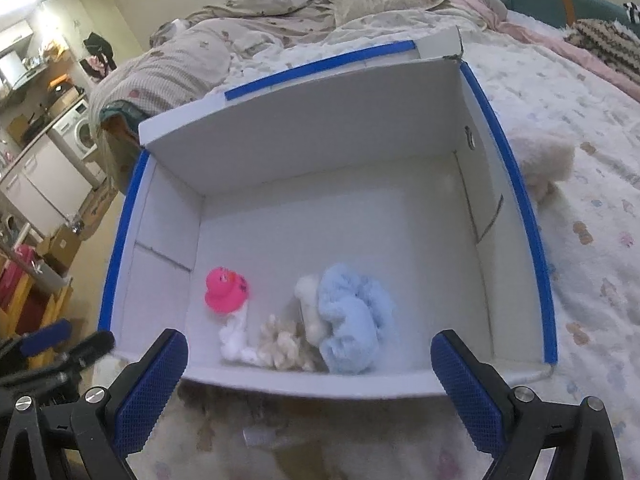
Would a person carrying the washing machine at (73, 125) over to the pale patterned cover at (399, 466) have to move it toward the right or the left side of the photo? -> right
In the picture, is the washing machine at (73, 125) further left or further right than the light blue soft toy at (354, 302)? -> left
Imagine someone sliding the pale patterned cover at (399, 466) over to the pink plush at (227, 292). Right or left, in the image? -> left
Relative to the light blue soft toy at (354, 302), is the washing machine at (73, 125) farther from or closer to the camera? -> farther
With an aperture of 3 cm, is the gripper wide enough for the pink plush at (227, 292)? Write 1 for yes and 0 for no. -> 0
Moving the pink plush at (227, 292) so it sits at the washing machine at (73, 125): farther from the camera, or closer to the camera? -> farther
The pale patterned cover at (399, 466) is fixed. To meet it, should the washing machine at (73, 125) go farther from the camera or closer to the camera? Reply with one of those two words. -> closer
